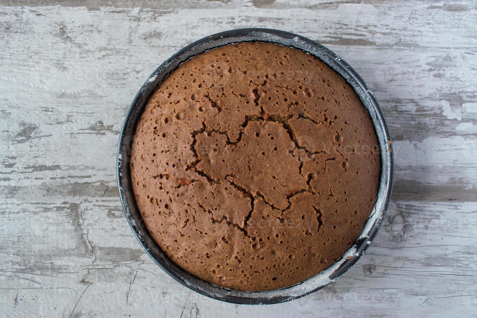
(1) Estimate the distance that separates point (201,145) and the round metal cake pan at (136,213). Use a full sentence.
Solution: The distance from point (201,145) to the round metal cake pan at (136,213) is 10.1 centimetres.
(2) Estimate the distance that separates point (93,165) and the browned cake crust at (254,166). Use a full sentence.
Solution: The distance from point (93,165) to the browned cake crust at (254,166) is 21.7 centimetres.
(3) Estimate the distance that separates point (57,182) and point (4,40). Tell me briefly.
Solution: The distance from point (57,182) to point (4,40) is 18.3 centimetres.
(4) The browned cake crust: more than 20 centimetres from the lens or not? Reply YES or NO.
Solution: YES
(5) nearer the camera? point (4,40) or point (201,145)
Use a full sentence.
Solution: Point (4,40) and point (201,145) differ in depth, and the closer of them is point (201,145).
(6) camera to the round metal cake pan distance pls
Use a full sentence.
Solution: By my estimate, the round metal cake pan is 35.0 centimetres from the camera.
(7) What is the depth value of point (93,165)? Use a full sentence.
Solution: By my estimate, point (93,165) is 42.6 centimetres from the camera.
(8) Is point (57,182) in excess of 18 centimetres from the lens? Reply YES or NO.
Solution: YES
